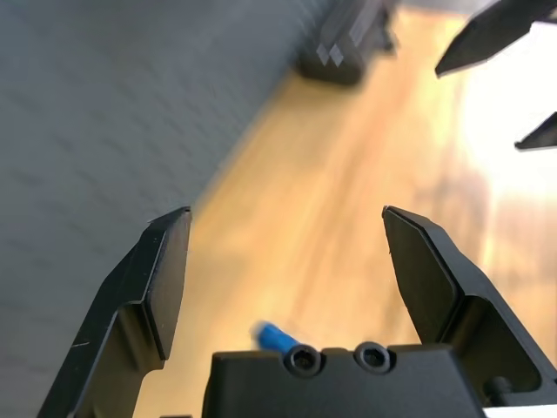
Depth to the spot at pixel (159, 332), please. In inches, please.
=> 3in
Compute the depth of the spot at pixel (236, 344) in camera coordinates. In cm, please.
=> 25cm
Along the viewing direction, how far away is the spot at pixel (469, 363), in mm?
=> 85mm
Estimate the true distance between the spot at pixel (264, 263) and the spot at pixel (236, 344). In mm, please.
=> 67mm
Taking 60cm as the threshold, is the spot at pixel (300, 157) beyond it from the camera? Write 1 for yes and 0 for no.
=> 0
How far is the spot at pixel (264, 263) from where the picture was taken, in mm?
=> 284mm
